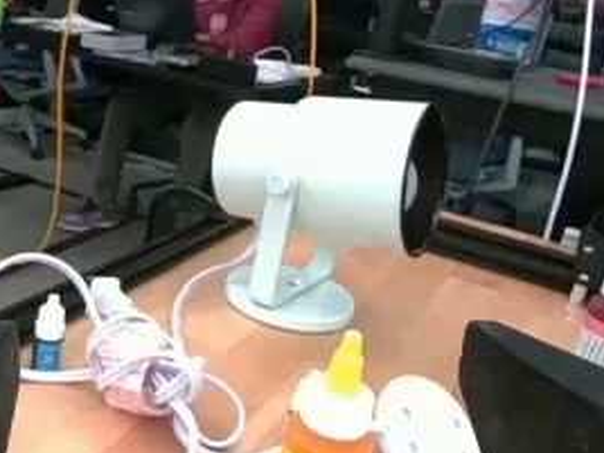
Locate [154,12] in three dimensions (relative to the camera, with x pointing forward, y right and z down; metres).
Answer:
(2.456, -0.509, -0.734)

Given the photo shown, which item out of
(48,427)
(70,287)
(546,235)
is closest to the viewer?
(48,427)

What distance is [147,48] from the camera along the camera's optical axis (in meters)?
2.351

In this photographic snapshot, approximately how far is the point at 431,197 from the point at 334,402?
294mm

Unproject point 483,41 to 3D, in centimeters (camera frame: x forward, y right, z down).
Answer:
(145.7, 33.4, -35.0)

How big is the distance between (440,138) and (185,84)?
160.8cm

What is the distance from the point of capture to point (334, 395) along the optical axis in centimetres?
29.0

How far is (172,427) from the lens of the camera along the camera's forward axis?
375 millimetres

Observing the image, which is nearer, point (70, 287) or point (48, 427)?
point (48, 427)

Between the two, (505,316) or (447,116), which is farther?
(447,116)

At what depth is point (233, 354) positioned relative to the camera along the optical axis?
1.628ft

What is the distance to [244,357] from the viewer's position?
1.628ft

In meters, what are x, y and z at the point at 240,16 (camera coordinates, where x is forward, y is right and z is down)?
(2.459, -0.216, -0.705)

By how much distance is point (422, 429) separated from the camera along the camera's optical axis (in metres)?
0.397

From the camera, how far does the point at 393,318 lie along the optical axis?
616 mm

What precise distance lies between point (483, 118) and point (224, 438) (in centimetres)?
76.9

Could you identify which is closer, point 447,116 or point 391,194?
point 391,194

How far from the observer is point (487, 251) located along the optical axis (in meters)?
0.799

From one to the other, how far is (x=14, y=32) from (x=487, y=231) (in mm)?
1809

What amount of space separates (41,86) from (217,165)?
317.5cm

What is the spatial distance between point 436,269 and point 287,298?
238 mm

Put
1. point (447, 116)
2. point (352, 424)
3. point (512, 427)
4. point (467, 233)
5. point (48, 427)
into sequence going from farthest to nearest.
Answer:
point (447, 116) → point (467, 233) → point (48, 427) → point (352, 424) → point (512, 427)

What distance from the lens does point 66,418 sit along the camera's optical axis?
38.4cm
